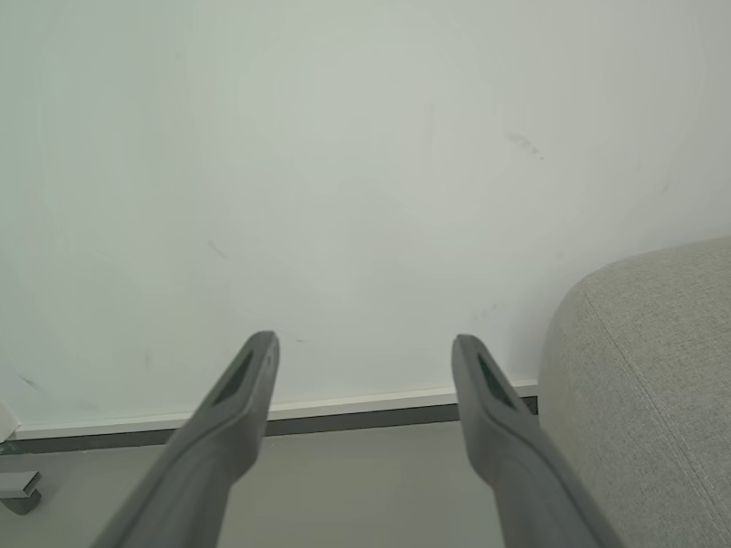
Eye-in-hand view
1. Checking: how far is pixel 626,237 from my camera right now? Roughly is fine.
22 in
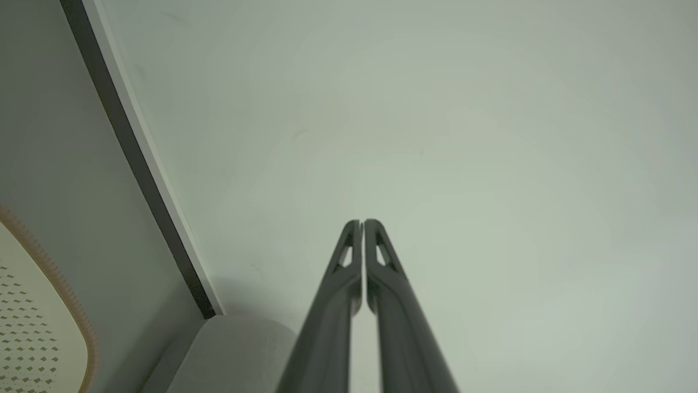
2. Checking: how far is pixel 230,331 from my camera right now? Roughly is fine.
26 in
